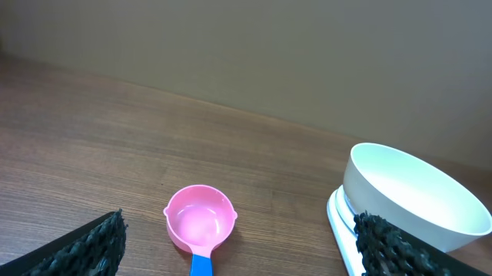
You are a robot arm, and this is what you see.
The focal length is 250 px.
quick check: the pink scoop left or right of the tool tip

Left!

In which direction and by how much should the end effector translate sideways to align with the empty white bowl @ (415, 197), in inches?

My estimate is 9.9 in right.

what's the forward distance to the pink scoop from the fingertips along the gripper's pointing direction
Give it in inches.

5.9 in in the pointing direction.

Tell me whether the jaws would still fall short of the empty white bowl once pushed 4 in along their axis. (Y/N)

Y

